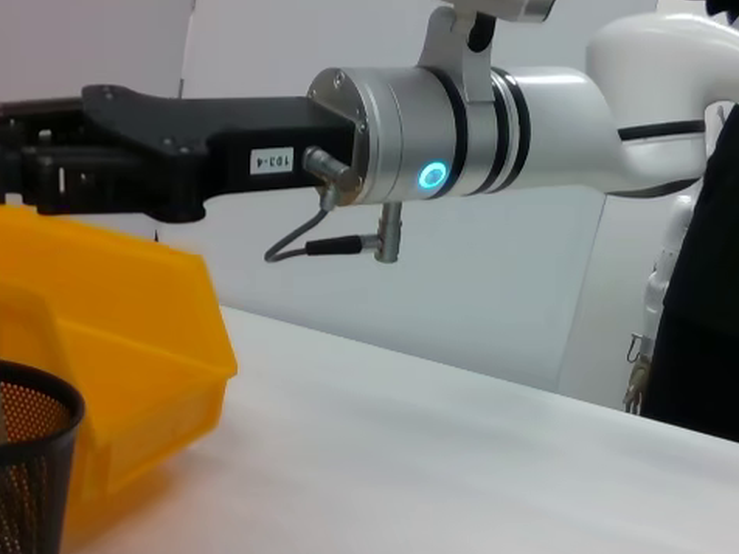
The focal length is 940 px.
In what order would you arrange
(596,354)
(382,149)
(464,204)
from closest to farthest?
(382,149) → (464,204) → (596,354)

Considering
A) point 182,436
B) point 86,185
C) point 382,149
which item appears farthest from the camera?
point 182,436

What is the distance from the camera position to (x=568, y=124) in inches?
17.26

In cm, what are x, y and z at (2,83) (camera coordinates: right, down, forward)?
(-24.2, -12.8, 64.0)

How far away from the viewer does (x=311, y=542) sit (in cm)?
49.2

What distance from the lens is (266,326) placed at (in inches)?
33.19

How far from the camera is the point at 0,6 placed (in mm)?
621

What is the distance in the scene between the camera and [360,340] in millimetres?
880

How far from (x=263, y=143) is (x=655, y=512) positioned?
39.3cm

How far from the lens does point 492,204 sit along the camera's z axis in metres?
0.83

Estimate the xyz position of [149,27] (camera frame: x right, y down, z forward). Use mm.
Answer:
(-181, -207, 798)

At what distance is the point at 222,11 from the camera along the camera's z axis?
2.773ft

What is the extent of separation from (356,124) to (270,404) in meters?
0.33

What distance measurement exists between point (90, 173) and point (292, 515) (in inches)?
9.81

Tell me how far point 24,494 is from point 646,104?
326 millimetres

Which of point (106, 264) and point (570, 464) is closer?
point (106, 264)

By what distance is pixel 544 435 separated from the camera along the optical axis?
0.71 m

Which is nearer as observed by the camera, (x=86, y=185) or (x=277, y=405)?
(x=86, y=185)

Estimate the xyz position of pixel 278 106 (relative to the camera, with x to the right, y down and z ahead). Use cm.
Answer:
(-3.7, -6.9, 38.5)

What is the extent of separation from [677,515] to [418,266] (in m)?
0.33

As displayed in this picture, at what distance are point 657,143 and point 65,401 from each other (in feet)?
0.98

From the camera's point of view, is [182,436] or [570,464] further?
[570,464]

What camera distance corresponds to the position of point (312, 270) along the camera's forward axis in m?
0.87
